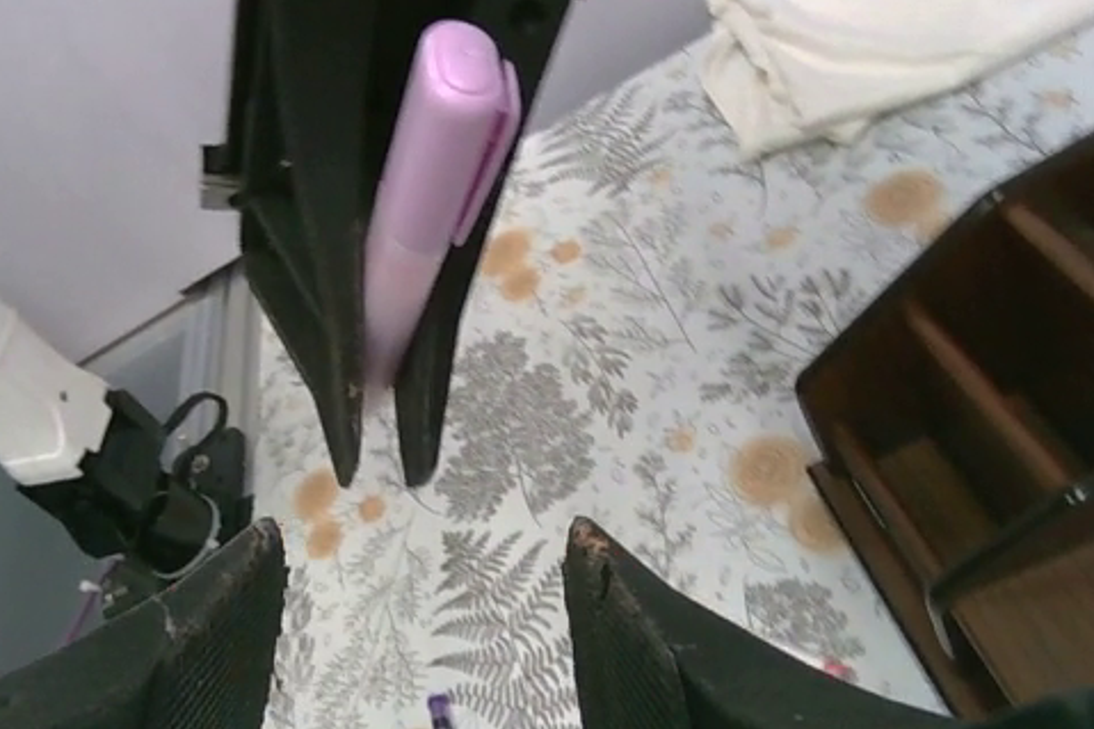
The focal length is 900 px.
Tell me the distance from the viewpoint to the highlighter. (Unit: m) Round it. Just the number.
0.17
Estimate the highlighter's real width, not how big it looks in the image. (Unit: m) Round it. Just the number.
0.02
